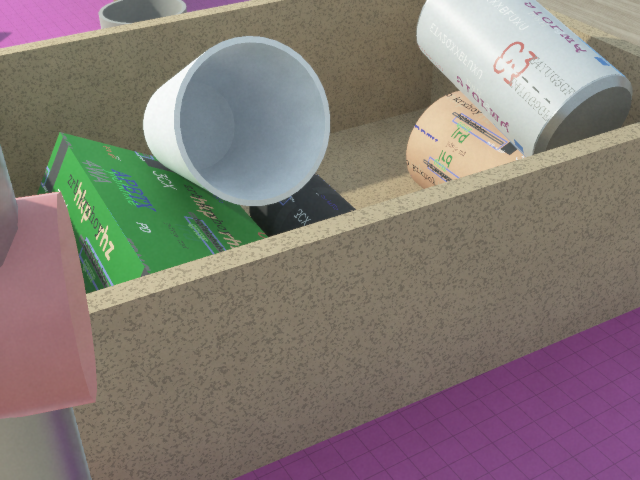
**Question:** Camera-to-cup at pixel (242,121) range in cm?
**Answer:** 50.5

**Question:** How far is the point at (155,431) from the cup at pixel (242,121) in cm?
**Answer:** 21.1

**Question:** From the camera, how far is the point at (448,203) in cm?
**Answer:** 37.9

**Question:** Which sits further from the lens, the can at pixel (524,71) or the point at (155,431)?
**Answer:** can at pixel (524,71)

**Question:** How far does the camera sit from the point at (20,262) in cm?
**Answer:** 20.0

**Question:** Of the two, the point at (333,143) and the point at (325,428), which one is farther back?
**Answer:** point at (333,143)

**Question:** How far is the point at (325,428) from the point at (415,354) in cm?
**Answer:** 5.8

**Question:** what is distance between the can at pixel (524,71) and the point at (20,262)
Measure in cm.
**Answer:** 32.1

